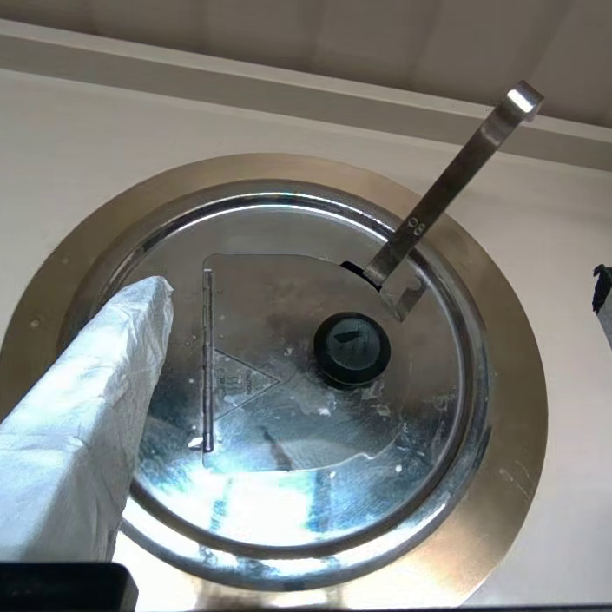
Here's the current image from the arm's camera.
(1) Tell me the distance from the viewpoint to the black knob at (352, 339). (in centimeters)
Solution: 32
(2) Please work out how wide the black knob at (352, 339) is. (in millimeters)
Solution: 43
